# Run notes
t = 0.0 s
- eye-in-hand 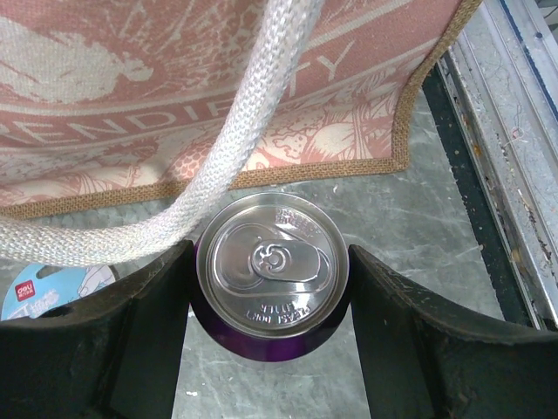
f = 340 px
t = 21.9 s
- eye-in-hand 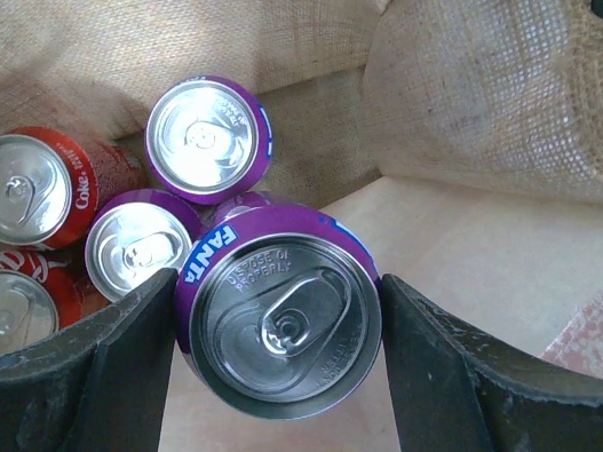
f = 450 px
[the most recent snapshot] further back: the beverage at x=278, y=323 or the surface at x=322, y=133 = surface at x=322, y=133
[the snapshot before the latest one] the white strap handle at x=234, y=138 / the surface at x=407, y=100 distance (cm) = 18.3
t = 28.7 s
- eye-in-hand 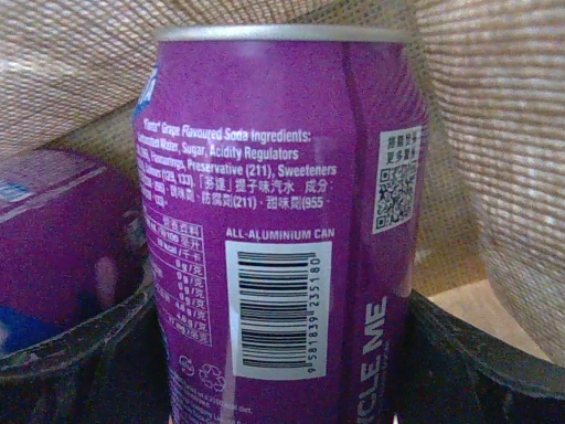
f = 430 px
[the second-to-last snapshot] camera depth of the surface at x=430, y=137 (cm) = 20.8
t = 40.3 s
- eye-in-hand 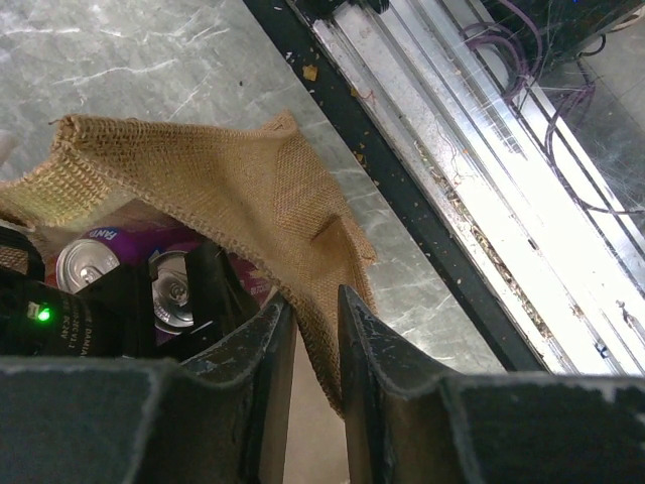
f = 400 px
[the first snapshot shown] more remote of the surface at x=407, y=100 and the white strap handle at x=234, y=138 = surface at x=407, y=100
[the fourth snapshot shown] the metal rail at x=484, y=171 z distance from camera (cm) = 32.3
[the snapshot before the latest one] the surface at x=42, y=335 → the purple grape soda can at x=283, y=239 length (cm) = 5.8
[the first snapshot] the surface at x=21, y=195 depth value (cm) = 25.5
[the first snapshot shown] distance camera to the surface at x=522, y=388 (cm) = 4.6
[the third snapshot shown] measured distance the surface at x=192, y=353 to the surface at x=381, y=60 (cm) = 6.8
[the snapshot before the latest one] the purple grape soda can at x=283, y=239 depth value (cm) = 7.4
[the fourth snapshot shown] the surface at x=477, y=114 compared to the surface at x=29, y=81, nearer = surface at x=477, y=114
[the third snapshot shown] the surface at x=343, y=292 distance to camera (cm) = 7.9
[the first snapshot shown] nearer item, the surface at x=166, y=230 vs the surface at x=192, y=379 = surface at x=166, y=230
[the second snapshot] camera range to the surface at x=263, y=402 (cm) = 12.5
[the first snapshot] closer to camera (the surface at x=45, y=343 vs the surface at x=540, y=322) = surface at x=45, y=343
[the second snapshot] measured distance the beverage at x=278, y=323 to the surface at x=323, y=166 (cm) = 22.0
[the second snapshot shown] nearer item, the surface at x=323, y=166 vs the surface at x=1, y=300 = surface at x=1, y=300
